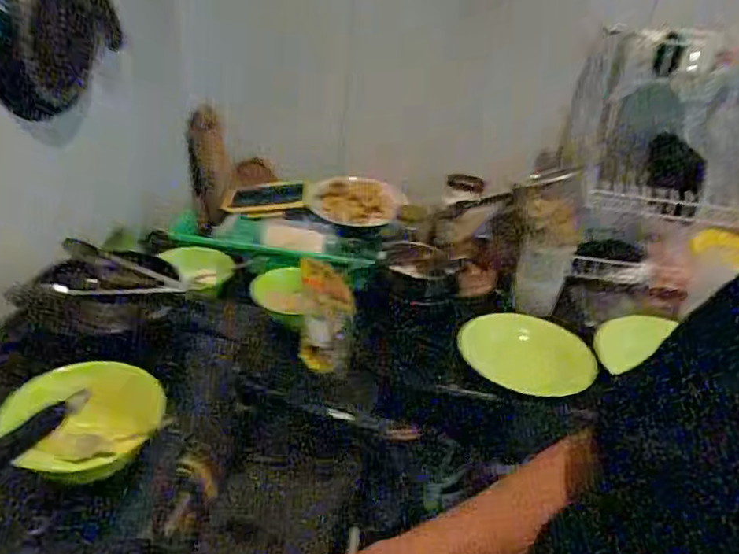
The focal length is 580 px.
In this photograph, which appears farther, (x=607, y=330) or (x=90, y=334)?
(x=607, y=330)

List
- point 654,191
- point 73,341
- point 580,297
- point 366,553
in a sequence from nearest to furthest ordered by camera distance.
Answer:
point 366,553 → point 73,341 → point 654,191 → point 580,297

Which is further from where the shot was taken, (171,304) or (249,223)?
(249,223)

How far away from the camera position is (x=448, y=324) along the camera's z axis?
1.107 m

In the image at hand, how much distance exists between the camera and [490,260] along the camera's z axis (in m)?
1.112

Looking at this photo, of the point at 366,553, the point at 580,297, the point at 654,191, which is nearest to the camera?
the point at 366,553

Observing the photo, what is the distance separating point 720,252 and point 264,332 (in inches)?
33.71

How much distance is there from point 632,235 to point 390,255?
1.498 feet

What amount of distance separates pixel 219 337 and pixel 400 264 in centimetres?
38.9

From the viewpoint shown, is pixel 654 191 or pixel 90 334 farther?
pixel 654 191

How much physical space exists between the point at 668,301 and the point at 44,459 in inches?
42.68

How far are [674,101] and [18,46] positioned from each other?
1048 millimetres

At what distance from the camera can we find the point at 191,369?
2.719ft

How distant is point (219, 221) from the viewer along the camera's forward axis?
1.211m

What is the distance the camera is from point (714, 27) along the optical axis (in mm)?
962

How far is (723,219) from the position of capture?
1.107 meters

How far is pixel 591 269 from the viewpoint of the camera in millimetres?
1147

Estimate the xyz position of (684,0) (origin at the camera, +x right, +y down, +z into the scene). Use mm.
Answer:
(477, -420, 907)

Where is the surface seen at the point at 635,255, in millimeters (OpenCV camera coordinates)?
(509, -41, 1140)

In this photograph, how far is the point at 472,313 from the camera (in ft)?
3.734

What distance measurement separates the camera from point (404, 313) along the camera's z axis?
1.083 m

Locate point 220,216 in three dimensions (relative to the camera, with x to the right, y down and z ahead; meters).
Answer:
(-0.314, -0.126, 1.215)

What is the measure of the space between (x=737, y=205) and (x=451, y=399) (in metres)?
0.677
